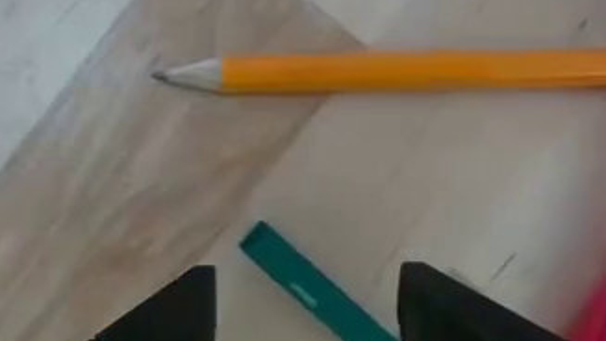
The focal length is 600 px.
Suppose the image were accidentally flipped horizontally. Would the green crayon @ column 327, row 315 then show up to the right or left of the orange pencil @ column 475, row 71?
Right.
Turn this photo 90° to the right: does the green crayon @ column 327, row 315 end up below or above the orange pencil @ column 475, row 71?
Above.
